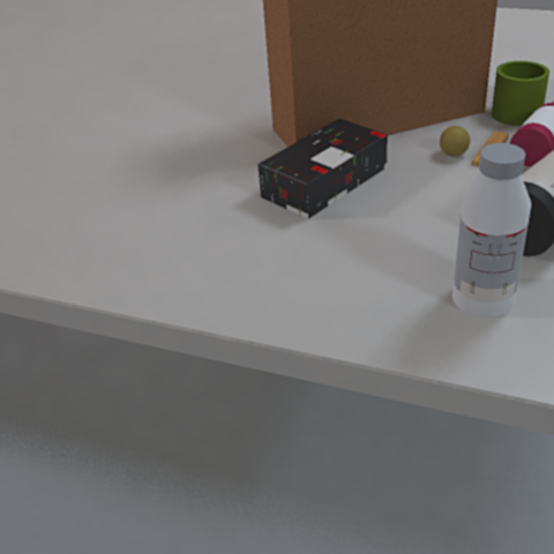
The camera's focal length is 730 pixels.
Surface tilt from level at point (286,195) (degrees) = 90
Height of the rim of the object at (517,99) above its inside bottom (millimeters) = 47
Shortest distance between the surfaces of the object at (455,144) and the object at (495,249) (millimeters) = 199
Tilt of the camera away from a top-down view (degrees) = 52
